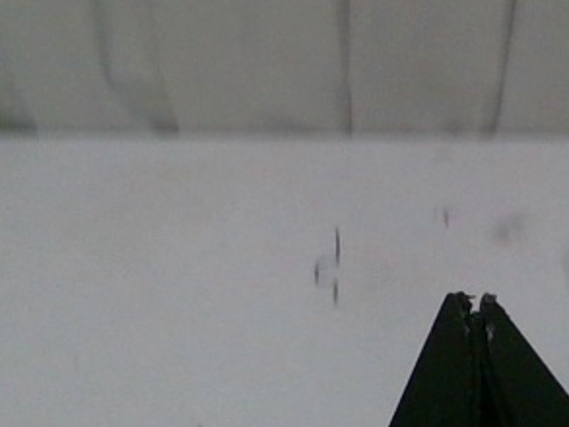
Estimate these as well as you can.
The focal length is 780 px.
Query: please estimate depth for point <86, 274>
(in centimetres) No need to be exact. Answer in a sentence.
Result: Point <86, 274> appears at a camera distance of 52 cm.
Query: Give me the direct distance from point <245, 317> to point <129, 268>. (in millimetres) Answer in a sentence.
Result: The distance from point <245, 317> to point <129, 268> is 93 mm.
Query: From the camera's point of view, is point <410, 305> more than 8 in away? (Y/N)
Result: Y
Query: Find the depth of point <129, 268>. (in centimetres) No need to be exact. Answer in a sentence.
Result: Along the camera's viewing axis, point <129, 268> is 52 cm out.
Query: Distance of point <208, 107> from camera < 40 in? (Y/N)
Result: Y
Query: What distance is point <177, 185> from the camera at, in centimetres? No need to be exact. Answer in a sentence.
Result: Point <177, 185> sits 59 cm from the camera.
